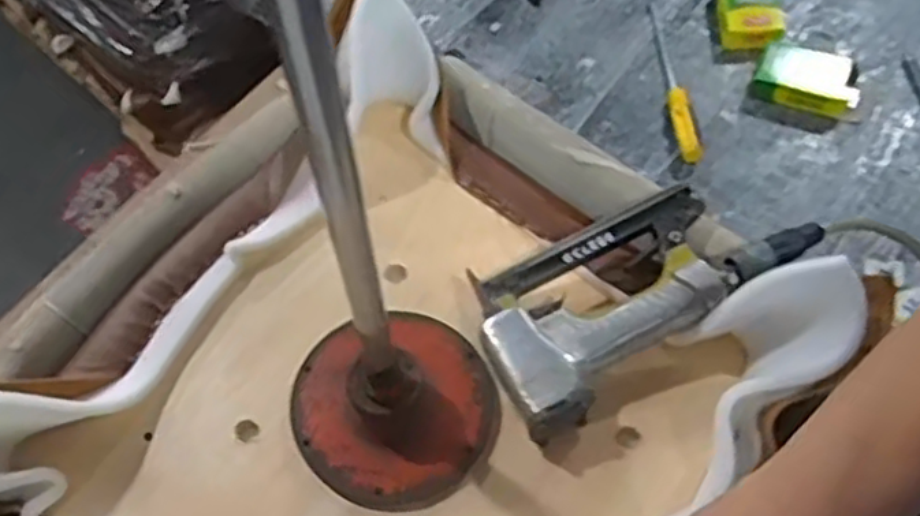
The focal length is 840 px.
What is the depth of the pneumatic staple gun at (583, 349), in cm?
62.3
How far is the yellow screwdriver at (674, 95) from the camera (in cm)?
116.6
